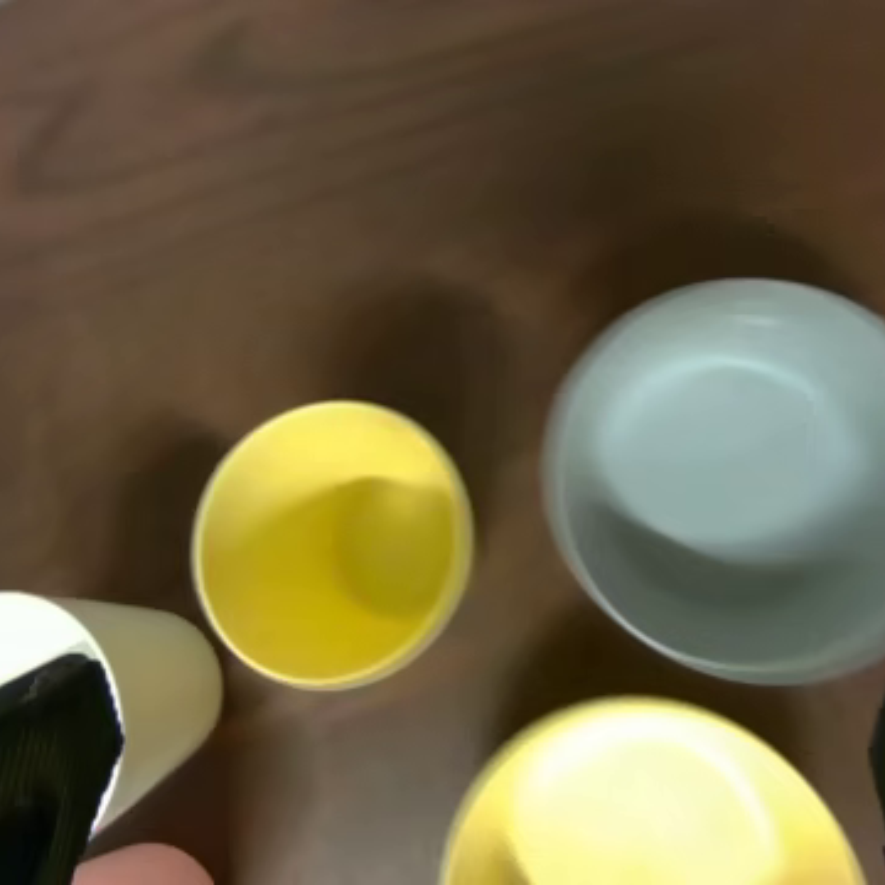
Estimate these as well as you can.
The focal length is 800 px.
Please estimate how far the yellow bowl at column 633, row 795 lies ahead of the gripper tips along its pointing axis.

12.6 cm

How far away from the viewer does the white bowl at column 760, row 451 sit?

28.7 cm

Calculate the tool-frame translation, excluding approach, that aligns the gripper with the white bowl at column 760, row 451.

right by 9.9 cm, then down by 5.2 cm

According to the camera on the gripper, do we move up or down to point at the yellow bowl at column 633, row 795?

down

